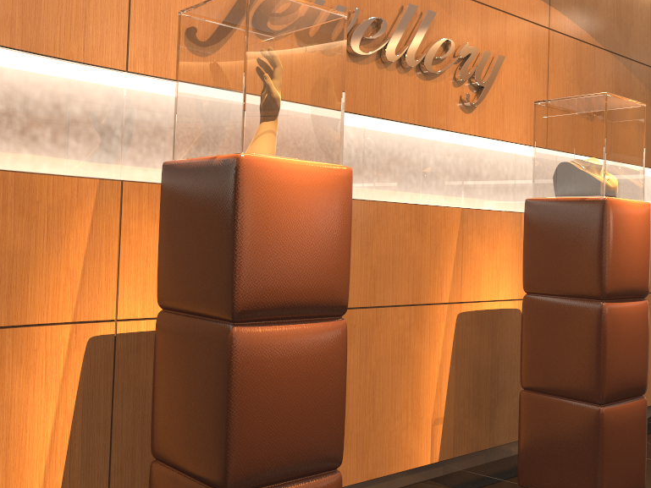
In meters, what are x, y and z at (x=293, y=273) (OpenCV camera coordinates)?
(-0.10, 0.09, 2.25)

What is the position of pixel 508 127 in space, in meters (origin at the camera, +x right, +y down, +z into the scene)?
(1.06, -0.68, 4.33)

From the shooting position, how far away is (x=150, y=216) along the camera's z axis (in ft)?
9.32

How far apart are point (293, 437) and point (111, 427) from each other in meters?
0.85

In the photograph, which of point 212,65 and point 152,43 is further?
point 152,43

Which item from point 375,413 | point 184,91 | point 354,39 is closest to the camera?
point 184,91

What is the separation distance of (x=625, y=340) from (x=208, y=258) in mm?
2293

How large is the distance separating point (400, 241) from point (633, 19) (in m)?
2.86

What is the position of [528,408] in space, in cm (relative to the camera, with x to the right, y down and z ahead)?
(102, 83, 381)

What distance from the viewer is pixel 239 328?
2161 mm

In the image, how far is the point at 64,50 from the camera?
259cm

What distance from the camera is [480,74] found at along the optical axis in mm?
4076

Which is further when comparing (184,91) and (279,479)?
(184,91)

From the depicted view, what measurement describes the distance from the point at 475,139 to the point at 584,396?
1465 millimetres

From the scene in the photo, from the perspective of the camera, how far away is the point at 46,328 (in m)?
2.58

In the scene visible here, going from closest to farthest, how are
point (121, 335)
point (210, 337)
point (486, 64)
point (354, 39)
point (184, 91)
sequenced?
1. point (210, 337)
2. point (184, 91)
3. point (121, 335)
4. point (354, 39)
5. point (486, 64)

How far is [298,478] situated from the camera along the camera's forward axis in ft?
7.66

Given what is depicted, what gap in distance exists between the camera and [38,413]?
2.58m

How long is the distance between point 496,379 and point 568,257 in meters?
0.99

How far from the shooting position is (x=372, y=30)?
3580 millimetres

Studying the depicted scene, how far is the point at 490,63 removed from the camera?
13.8 ft

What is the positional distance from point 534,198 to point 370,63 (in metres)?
1.10

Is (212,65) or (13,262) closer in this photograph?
(212,65)
